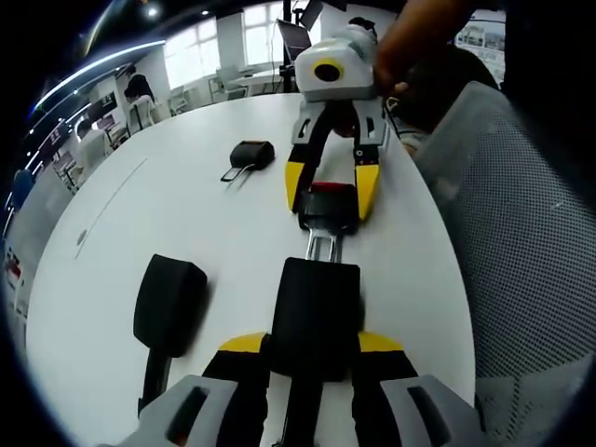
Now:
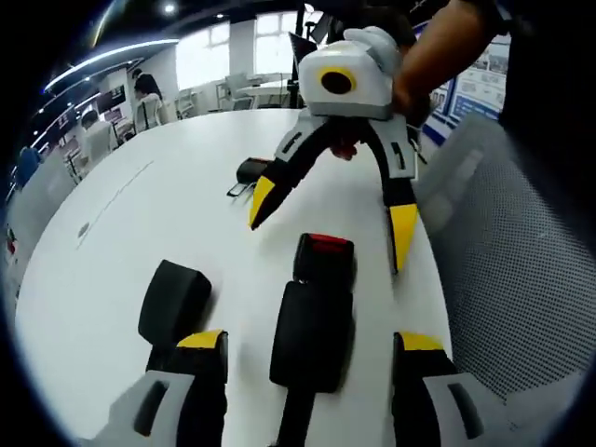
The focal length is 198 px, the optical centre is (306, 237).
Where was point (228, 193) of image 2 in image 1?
[222, 179]
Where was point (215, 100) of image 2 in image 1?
[208, 94]
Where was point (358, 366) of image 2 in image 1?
hidden
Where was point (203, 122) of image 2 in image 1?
[196, 115]
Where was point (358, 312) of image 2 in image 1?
[369, 292]
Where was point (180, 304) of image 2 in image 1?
[173, 297]
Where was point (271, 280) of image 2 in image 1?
[270, 264]
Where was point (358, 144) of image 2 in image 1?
hidden
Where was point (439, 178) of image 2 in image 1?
[443, 146]
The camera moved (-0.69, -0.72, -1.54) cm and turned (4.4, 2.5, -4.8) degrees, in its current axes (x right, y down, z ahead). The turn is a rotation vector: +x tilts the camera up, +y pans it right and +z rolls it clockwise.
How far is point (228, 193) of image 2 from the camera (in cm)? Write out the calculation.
Same point in image 1: (222, 179)
Lens distortion: too large to triangulate
Depth ≈ 24.2 cm
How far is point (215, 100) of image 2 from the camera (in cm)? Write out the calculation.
Same point in image 1: (208, 94)
Lens distortion: too large to triangulate
Depth ≈ 344.2 cm
